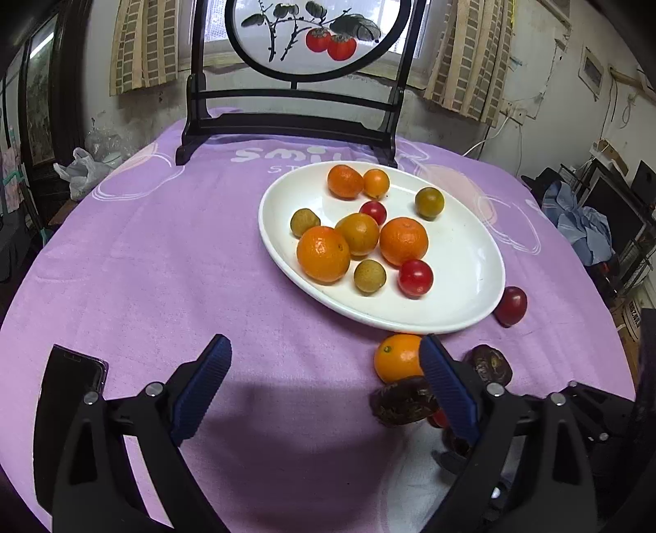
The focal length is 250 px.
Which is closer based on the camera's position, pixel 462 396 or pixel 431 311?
pixel 462 396

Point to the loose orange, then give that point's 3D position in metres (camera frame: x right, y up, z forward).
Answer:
(398,358), at (0.044, -0.053, 0.141)

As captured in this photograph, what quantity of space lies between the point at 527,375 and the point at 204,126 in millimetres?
574

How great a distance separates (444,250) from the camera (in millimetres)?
260

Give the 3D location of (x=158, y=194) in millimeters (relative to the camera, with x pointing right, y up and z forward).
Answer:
(-209, 95, 257)

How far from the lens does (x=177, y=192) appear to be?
266 millimetres

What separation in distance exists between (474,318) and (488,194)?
0.354 meters

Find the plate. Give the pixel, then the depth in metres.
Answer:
(472,295), 0.211 metres

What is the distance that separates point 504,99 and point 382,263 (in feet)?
3.971

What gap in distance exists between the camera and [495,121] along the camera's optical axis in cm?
70.9

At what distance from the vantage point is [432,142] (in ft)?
3.154

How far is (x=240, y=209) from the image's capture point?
0.256 metres

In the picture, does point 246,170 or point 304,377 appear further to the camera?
point 246,170

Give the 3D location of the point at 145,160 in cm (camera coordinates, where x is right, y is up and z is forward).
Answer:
(-29.4, 17.9, 30.8)

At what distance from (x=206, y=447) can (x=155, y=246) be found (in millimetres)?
184

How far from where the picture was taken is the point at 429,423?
0.139 metres

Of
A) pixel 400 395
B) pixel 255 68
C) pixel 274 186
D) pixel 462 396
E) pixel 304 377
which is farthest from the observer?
pixel 255 68

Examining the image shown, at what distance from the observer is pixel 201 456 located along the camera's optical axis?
0.106m

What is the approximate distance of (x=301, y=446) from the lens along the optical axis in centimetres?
12.3
